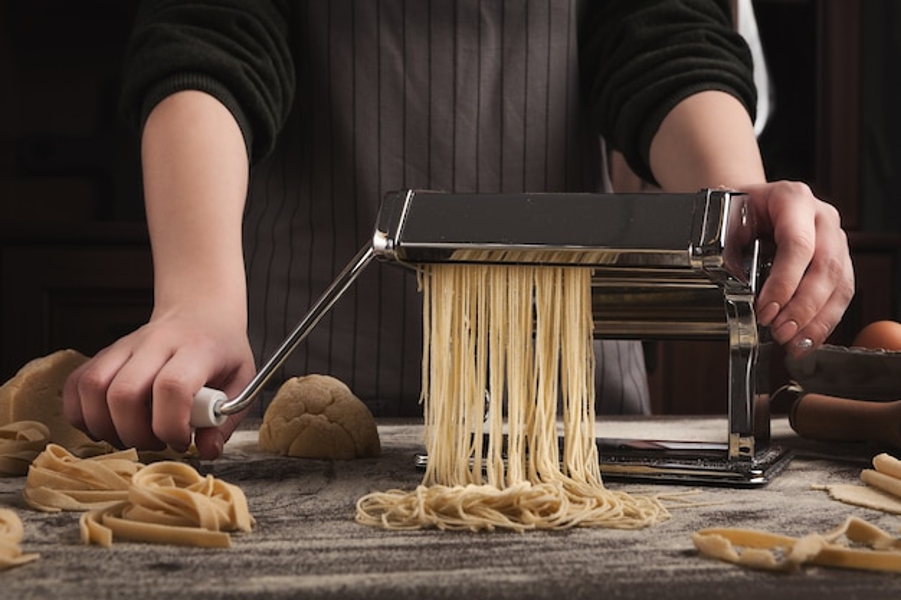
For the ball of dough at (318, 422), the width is three inches.
